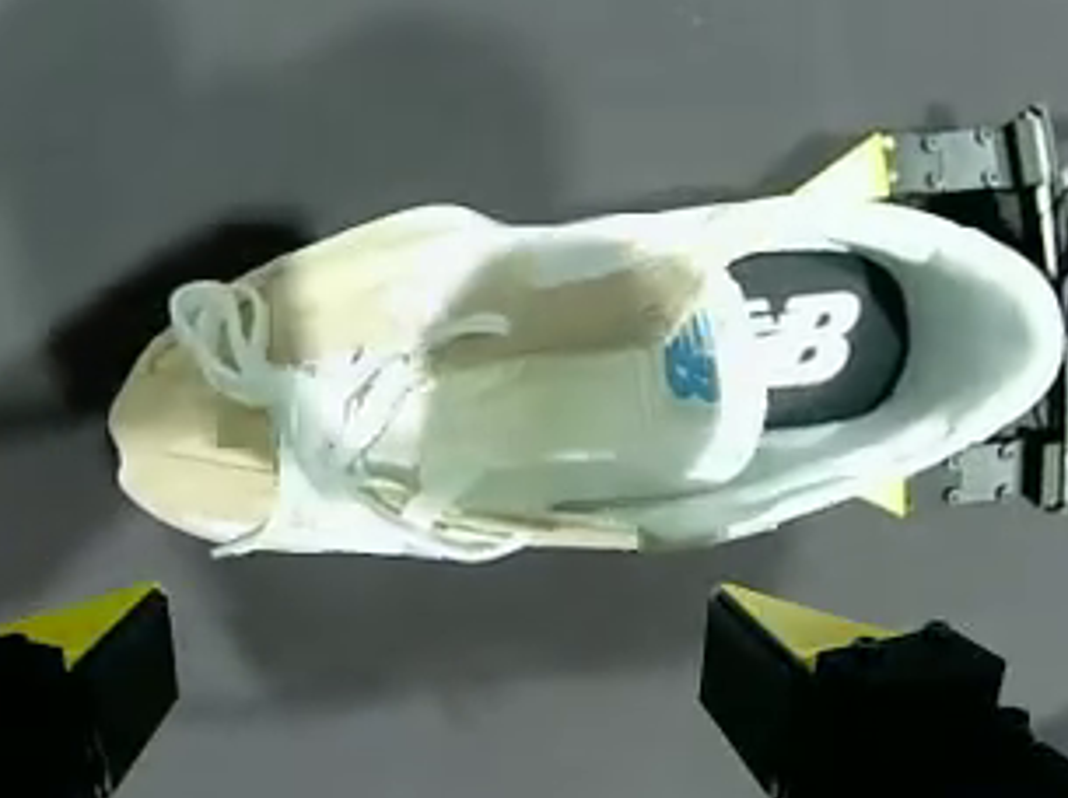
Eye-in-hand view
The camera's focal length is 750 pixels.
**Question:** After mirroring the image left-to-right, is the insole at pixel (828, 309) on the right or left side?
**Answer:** left

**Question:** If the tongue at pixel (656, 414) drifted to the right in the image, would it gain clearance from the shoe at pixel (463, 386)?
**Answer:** yes

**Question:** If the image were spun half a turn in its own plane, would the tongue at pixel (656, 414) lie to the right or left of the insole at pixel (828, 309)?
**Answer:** right

